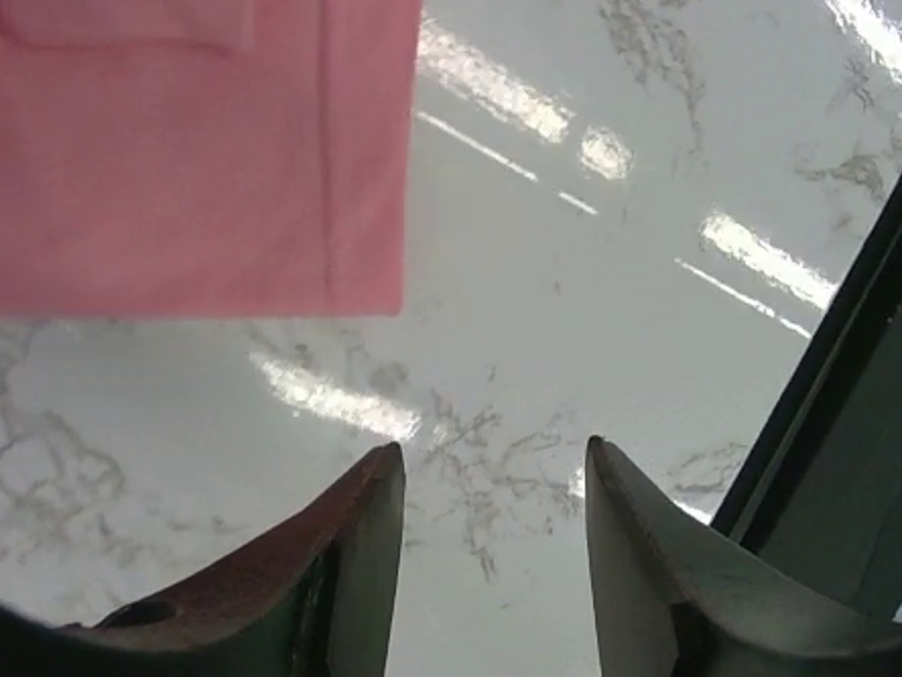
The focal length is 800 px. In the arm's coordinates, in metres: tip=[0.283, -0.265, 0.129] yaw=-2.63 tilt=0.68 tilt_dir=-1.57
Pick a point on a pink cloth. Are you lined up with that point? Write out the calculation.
Pink cloth: pixel (159, 135)
Where the gripper would land if lowered straight down: (357, 319)
Offset right in the image ≈ -0.052 m
Offset up in the image ≈ 0.058 m
Image right, in the arm's axes = (cos(yaw), sin(yaw)) = (cos(-2.63), sin(-2.63)) = (-0.872, -0.490)
Image up, in the arm's axes = (-sin(yaw), cos(yaw)) = (0.490, -0.872)
Move = offset right · image right + offset up · image up = -0.052 · (-0.872, -0.490) + 0.058 · (0.490, -0.872) = (0.074, -0.025) m
Target = tip + move = (0.283, -0.265) + (0.074, -0.025) = (0.357, -0.290) m
Length of the move = √(0.074² + (-0.025)²) = 0.078 m
Lined up (within 0.02 m)? 0.078 ≥ 0.02, so no
